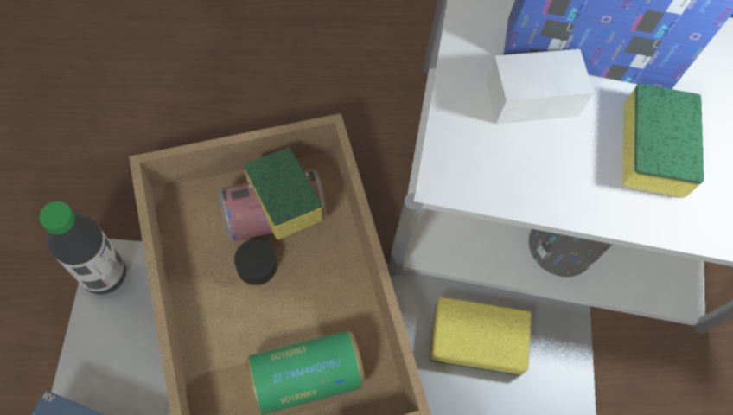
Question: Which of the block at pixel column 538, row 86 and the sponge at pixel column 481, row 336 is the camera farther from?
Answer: The sponge.

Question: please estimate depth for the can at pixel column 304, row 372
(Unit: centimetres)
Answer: About 77.4 cm.

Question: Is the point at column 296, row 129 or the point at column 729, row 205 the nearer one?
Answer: The point at column 729, row 205.

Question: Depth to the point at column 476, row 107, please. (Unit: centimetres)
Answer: About 76.6 cm.

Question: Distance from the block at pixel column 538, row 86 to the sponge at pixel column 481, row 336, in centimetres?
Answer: About 29.8 cm.

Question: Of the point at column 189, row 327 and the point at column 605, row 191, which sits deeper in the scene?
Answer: The point at column 189, row 327.

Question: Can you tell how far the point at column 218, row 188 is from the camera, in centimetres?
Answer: About 92.8 cm.

